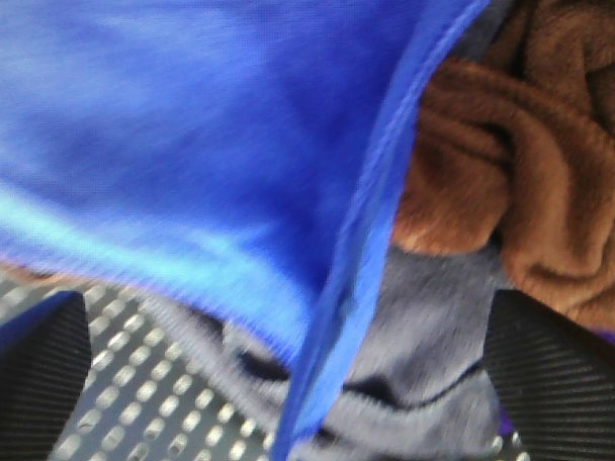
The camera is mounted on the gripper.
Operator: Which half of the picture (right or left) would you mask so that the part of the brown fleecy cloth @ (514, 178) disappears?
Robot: right
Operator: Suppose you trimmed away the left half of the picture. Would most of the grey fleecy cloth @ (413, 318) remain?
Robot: yes
